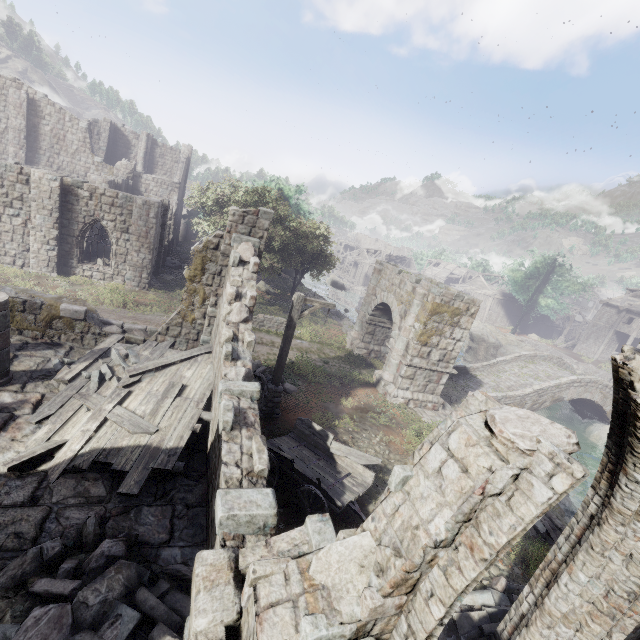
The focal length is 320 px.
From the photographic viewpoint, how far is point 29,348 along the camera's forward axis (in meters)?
9.48

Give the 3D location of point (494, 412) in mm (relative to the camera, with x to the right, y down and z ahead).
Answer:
(1505, 798, 2760)

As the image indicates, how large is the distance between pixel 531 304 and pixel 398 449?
47571 mm

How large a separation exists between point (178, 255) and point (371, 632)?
4264 centimetres

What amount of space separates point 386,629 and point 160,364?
826 centimetres

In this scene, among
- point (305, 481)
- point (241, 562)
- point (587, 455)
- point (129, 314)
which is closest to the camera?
point (241, 562)

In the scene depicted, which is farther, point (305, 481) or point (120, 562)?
point (305, 481)

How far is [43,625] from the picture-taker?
3.66m

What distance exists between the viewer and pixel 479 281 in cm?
5828

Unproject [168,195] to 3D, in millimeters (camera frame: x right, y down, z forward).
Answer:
(-17650, -14505, 37281)

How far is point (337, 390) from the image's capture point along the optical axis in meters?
15.4

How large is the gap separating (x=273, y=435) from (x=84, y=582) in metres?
6.64

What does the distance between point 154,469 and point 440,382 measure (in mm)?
13597

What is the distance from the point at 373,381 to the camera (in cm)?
1752

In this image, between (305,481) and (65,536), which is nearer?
(65,536)

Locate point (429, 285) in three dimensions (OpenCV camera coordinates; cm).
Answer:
(512, -161, 1497)

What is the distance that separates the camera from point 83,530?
522cm

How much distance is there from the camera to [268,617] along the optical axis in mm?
2564

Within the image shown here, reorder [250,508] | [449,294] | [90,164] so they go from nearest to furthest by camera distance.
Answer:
[250,508], [449,294], [90,164]

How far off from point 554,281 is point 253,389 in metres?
54.1

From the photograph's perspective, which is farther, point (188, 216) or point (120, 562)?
point (188, 216)

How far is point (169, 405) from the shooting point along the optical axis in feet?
25.8

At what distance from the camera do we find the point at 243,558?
11.1 feet
